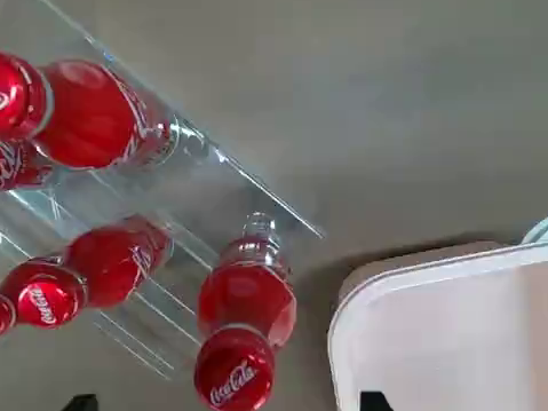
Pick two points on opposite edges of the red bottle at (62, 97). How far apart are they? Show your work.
True span ≈ 4.2 cm
Edge pixels: (42, 150), (76, 61)
Span in the image = √((76 - 42)² + (150 - 61)²) = 95 px
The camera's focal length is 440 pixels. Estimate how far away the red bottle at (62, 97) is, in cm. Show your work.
Depth = focal length × true span / span in the image = 440 × 4.2 / 95 = 19.5 cm
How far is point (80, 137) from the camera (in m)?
0.19
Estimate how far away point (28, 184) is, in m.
0.34
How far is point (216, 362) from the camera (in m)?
0.16
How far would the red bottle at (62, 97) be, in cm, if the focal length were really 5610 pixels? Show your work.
Depth = focal length × true span / span in the image = 5610 × 4.2 / 95 = 248.0 cm
